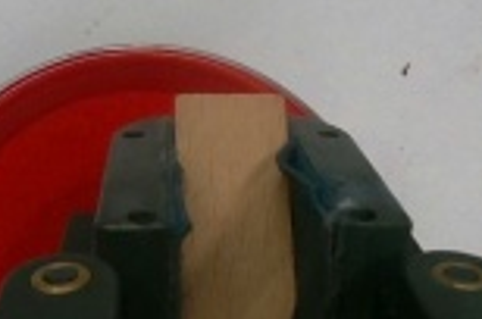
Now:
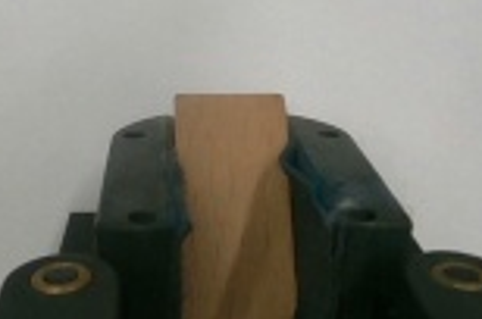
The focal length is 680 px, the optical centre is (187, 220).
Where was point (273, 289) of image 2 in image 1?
moved
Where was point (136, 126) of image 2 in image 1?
moved
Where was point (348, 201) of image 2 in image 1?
on the gripper
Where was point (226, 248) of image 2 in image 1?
moved
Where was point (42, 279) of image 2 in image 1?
on the gripper
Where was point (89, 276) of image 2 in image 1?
on the gripper
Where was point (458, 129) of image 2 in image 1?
out of view
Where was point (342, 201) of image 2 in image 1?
on the gripper
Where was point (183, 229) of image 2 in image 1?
on the gripper
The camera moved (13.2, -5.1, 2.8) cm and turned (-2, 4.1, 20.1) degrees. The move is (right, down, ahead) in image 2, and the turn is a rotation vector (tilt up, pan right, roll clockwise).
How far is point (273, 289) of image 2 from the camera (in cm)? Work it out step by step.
In image 1: it moved, so can't triangulate
Depth ≈ 9.6 cm
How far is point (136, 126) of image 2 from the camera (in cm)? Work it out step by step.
In image 1: it moved, so can't triangulate
Depth ≈ 10.9 cm
